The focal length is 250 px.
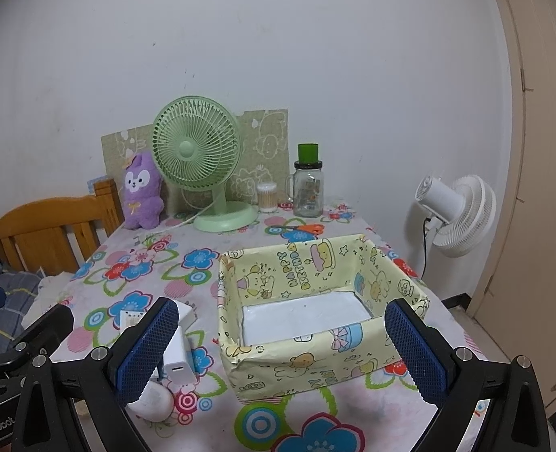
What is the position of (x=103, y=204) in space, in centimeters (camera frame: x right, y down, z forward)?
(-56.1, -7.0, 65.4)

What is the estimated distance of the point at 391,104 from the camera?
26.46 inches

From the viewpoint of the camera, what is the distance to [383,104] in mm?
670

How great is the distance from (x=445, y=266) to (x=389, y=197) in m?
0.559

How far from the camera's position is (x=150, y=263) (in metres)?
0.471

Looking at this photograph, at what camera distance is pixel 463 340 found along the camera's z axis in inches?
9.44

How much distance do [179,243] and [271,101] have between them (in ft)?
1.500

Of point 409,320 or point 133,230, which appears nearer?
point 409,320

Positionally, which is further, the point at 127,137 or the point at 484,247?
the point at 484,247

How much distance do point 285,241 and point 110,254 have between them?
1.413 feet

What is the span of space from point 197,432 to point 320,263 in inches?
10.30

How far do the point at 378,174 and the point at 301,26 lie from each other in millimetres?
535

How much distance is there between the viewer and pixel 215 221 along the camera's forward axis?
60.7cm

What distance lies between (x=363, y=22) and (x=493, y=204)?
68.5 cm

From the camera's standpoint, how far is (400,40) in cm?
57.8

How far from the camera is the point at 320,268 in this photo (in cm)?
33.6

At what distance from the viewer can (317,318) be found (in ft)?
1.021

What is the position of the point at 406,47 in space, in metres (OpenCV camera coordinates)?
(0.426, -0.600, 0.588)

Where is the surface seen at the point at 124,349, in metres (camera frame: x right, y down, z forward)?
(-0.053, 0.042, 0.066)

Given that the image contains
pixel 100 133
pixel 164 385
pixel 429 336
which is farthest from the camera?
pixel 100 133

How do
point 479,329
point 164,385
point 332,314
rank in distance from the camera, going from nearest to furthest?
1. point 164,385
2. point 332,314
3. point 479,329

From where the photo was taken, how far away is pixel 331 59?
0.606 m
